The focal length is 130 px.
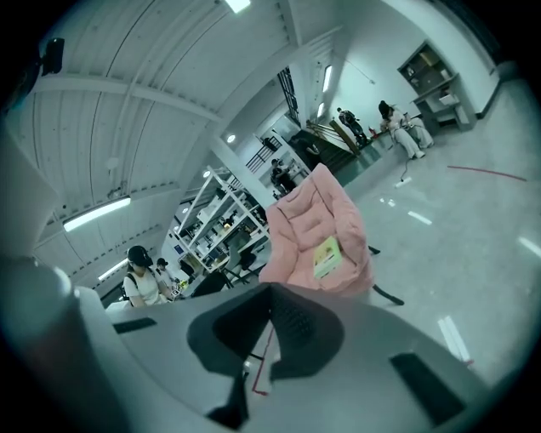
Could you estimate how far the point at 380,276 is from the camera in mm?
697

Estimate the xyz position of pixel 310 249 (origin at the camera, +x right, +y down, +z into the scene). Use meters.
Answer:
(0.283, 0.232, 0.859)

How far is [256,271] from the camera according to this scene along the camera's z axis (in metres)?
2.316

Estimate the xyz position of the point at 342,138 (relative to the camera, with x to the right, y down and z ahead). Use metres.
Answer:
(2.006, -2.202, 3.014)

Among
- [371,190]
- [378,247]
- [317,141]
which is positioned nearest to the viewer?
[378,247]

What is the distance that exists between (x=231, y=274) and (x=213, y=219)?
1209 millimetres

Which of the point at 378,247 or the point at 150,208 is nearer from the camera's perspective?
the point at 378,247

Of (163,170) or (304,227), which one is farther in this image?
(163,170)

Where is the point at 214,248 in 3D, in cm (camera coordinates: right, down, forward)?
(-123.9, 71.6, 267.6)

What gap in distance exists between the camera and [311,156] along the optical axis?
3666 mm

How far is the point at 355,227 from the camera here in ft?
1.371

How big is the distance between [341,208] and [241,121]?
4684 mm

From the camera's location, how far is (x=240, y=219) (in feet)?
6.590

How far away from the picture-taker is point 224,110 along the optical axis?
6.260ft

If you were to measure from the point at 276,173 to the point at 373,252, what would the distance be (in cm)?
339.7

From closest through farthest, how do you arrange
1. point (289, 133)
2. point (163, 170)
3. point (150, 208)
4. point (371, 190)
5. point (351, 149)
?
point (371, 190), point (163, 170), point (150, 208), point (351, 149), point (289, 133)

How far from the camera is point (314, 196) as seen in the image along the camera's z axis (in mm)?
911

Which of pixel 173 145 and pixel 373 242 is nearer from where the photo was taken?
pixel 373 242

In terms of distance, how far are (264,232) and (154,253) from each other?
16.047ft

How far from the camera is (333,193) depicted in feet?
2.303

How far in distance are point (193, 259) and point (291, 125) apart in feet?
22.893

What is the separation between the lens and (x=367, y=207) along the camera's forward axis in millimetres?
1480

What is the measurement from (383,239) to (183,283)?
3.209 meters
